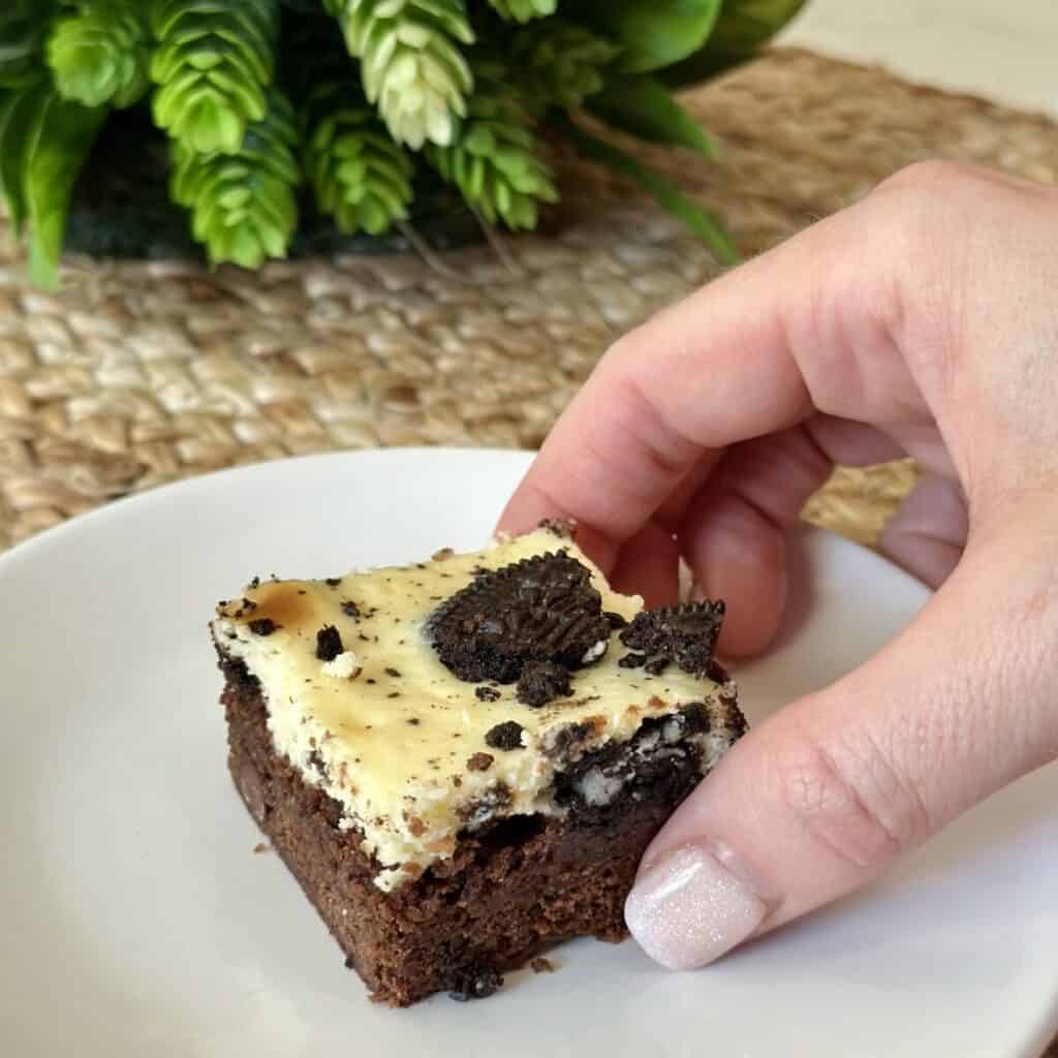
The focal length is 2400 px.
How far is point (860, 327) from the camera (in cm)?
26.7
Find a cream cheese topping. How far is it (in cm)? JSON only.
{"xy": [429, 711], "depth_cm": 24.8}
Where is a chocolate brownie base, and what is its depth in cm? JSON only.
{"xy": [458, 890], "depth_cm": 24.9}
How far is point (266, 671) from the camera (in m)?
0.258
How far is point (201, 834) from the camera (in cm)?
26.6
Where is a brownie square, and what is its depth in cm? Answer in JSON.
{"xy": [489, 821], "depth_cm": 24.5}
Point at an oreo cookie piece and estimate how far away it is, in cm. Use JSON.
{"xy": [521, 619], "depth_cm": 25.5}
